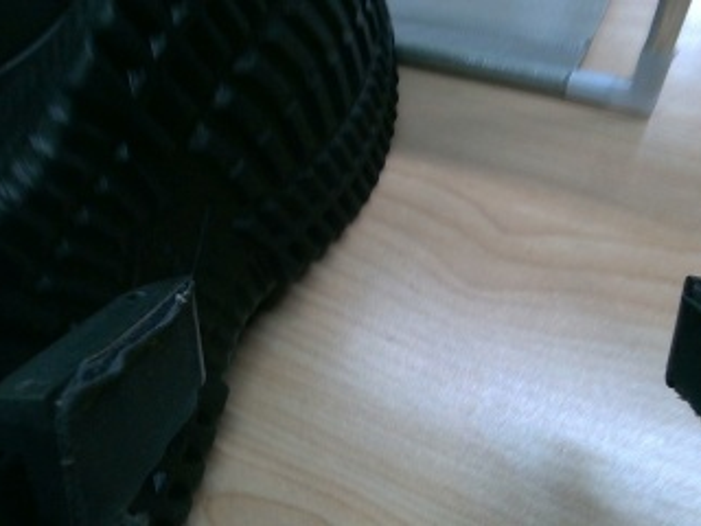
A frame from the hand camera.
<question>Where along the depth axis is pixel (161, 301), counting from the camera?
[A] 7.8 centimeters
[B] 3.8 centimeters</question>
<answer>[A]</answer>
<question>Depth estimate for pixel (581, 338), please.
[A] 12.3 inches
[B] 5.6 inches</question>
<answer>[B]</answer>
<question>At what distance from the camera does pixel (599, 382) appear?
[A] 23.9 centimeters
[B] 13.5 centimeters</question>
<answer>[B]</answer>
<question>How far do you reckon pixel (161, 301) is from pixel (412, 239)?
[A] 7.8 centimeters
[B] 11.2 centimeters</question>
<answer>[B]</answer>
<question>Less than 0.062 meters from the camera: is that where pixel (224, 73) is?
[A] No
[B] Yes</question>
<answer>[A]</answer>
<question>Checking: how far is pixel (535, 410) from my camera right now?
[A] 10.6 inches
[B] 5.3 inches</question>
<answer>[B]</answer>
